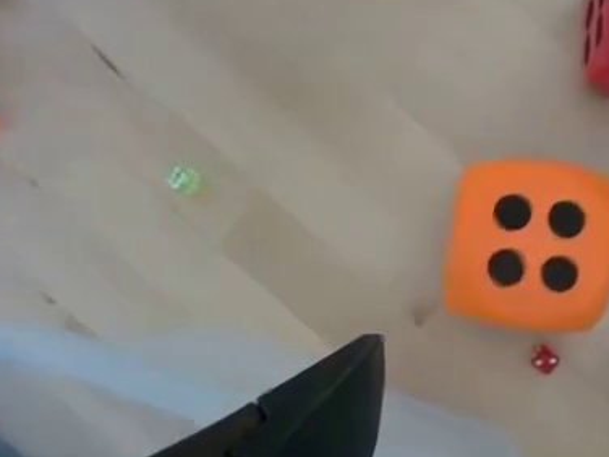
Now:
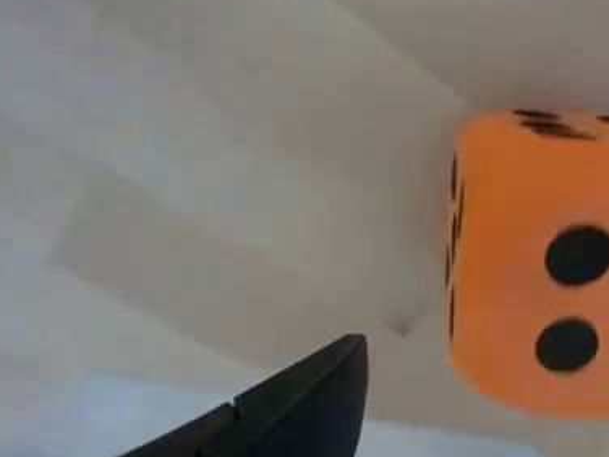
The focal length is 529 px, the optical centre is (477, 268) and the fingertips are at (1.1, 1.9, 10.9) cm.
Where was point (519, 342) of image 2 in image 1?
[478, 262]
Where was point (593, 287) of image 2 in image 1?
[520, 232]
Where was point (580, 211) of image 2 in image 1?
[513, 187]
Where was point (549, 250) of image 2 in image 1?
[496, 207]
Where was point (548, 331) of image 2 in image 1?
[494, 256]
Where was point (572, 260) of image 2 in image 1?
[508, 213]
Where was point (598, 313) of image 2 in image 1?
[523, 248]
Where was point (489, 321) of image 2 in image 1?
[463, 248]
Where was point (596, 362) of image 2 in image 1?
[523, 281]
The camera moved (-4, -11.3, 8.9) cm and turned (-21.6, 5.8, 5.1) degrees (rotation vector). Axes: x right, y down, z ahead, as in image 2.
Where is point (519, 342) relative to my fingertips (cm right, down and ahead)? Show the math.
In image 1: (478, 262)
Lens distortion: small
With the camera's turn undone = (478, 262) rotated by (21.6, -5.8, -5.1) degrees = (412, 54)
Parallax in y = 54 − 342 = -288 px
Pixels from centre = 54 − 268 = -214 px
Depth = (focal length × move down − pixels from centre × move ahead) ÷ parallax = (529 × (-11.3) − (-214) × 8.9) ÷ (-288) = (-5977.7 − (-1904.6)) ÷ (-288) = -4073.1 ÷ (-288) = 14.1 cm
Right of the camera = (x − centre x) × depth ÷ focal length = (519 − 477) × 14.1 ÷ 529 = 1.1 cm
Down from the camera = (y − centre y) × depth ÷ focal length = (342 − 268) × 14.1 ÷ 529 = 2.0 cm
From the fingertips = (right, down, depth) − fingertips = (1.1, 2.0, 14.1) − (1.1, 1.9, 10.9) = (0.0, 0.1, 3.2) cm
Is that point where the fingertips would close? no
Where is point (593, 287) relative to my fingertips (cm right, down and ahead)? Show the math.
In image 1: (520, 232)
Lens distortion: small
With the camera's turn undone = (520, 232) rotated by (21.6, -5.8, -5.1) degrees = (454, 15)
Parallax in y = 15 − 287 = -272 px
Pixels from centre = 15 − 268 = -253 px
Depth = (focal length × move down − pixels from centre × move ahead) ÷ parallax = (529 × (-11.3) − (-253) × 8.9) ÷ (-272) = (-5977.7 − (-2251.7)) ÷ (-272) = -3726 ÷ (-272) = 13.7 cm
Right of the camera = (x − centre x) × depth ÷ focal length = (593 − 477) × 13.7 ÷ 529 = 3.0 cm
Down from the camera = (y − centre y) × depth ÷ focal length = (287 − 268) × 13.7 ÷ 529 = 0.5 cm
From the fingertips = (right, down, depth) − fingertips = (3.0, 0.5, 13.7) − (1.1, 1.9, 10.9) = (1.9, -1.4, 2.8) cm
Is that point where the fingertips would close? no
